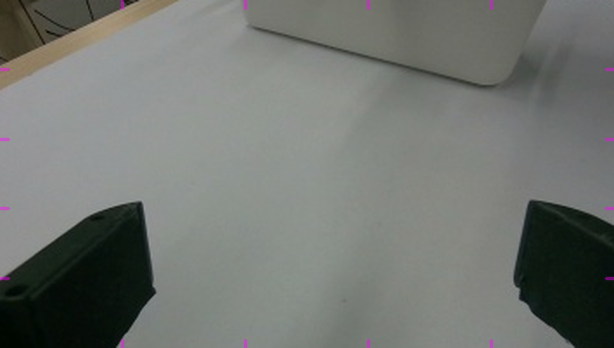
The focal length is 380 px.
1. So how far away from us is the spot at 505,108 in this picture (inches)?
around 11.7 inches
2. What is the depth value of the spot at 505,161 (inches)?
around 10.0 inches
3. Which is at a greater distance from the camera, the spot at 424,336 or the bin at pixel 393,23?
the bin at pixel 393,23
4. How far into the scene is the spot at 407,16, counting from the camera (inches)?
around 11.9 inches
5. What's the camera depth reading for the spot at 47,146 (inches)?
around 10.9 inches
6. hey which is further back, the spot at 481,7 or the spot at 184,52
the spot at 184,52
